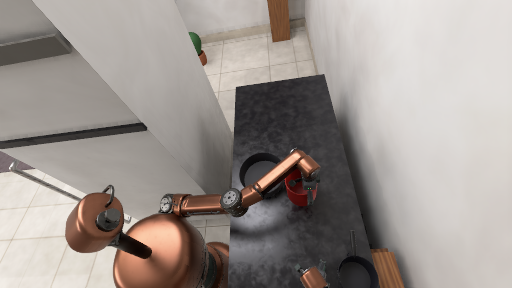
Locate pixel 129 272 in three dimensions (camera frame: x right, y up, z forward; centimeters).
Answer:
(-52.8, -53.7, 101.1)

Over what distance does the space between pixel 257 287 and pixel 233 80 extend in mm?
2741

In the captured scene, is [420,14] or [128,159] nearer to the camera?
[420,14]

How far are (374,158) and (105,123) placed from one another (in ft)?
4.510

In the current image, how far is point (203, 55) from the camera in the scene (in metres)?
3.538

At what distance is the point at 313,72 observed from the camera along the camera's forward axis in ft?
10.430

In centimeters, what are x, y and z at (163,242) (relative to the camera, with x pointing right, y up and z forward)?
(-41.1, -43.8, 107.6)

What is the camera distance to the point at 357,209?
1238mm

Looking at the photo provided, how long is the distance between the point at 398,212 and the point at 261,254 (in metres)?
0.674

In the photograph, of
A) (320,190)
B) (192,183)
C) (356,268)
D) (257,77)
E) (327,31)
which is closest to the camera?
(356,268)

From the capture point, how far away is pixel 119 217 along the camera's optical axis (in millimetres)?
669

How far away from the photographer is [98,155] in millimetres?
1326

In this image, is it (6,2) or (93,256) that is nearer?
(6,2)

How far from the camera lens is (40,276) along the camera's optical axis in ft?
7.562

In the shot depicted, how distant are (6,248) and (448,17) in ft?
12.863

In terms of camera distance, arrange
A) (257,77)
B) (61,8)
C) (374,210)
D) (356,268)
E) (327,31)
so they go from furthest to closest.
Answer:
(257,77) > (327,31) > (374,210) > (356,268) > (61,8)

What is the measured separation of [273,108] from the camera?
1709 mm

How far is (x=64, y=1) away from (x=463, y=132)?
1.231 m

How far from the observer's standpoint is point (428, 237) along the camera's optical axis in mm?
877

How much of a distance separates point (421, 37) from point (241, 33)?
11.348ft

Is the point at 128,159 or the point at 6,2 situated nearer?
the point at 6,2

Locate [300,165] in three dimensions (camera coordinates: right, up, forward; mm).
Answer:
(187, -90, 1019)

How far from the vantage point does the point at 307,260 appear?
1.150m
